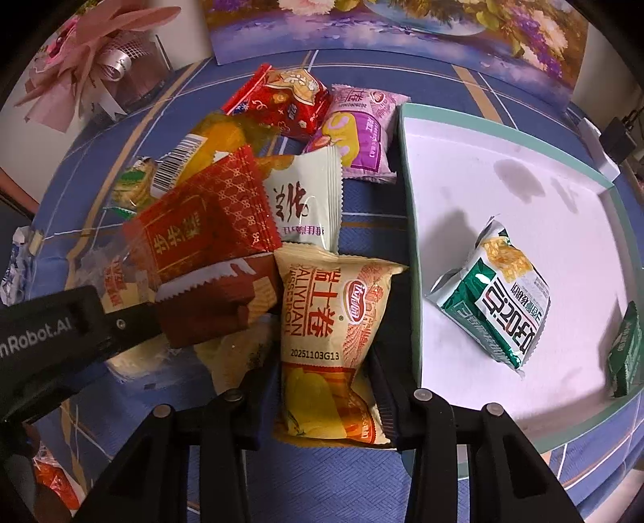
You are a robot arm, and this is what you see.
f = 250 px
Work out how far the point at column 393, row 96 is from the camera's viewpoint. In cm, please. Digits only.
13.7
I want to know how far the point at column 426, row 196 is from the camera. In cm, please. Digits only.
14.4
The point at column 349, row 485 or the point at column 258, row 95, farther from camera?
point at column 258, row 95
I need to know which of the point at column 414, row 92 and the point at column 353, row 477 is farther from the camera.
point at column 414, row 92
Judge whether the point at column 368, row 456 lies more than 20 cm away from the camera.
no
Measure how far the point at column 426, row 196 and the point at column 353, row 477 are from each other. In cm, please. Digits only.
17.4
